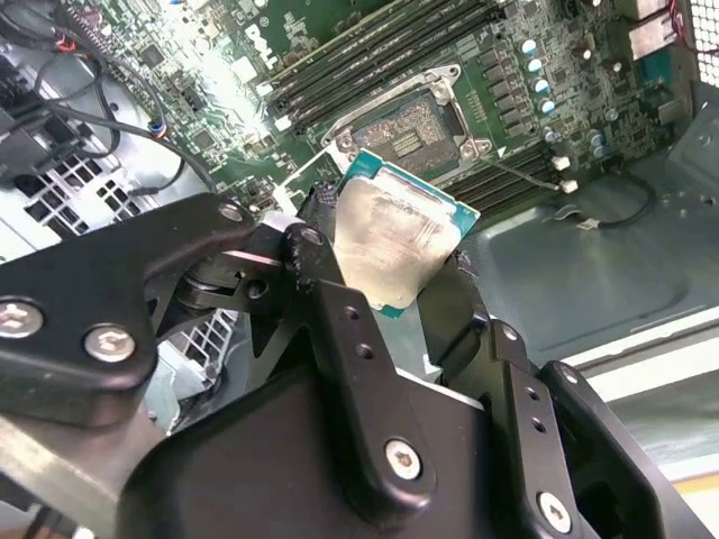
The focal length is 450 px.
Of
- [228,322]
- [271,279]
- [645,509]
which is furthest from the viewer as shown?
[228,322]

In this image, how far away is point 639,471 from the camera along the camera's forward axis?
87 millimetres

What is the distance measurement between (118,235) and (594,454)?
105 millimetres

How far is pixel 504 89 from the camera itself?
0.926ft

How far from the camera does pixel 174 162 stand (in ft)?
1.094

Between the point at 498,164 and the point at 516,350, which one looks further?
the point at 498,164

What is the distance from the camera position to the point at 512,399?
8.8 cm

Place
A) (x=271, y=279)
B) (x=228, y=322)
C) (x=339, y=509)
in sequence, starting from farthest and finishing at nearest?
(x=228, y=322) → (x=271, y=279) → (x=339, y=509)

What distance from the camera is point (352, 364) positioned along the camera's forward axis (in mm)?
74

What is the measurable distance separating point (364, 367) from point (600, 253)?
0.825 feet

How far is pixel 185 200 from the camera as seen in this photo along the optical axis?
9.8 centimetres

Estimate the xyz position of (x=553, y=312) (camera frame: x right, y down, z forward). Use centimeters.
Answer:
(11.4, 2.6, 25.9)

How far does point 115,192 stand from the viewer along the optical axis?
0.332 meters

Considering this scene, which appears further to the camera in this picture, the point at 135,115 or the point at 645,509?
the point at 135,115

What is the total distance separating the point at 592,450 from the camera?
9.5 centimetres

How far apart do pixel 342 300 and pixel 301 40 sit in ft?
0.779

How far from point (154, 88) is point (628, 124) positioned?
0.318 metres

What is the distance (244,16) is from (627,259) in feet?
0.885

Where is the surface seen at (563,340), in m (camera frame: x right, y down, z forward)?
(0.111, 0.040, 0.240)

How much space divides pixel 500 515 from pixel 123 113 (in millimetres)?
342

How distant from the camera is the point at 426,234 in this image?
5.68 inches

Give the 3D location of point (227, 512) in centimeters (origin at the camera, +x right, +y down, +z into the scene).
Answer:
(-1.5, 2.9, 5.2)

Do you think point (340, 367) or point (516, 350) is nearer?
point (340, 367)
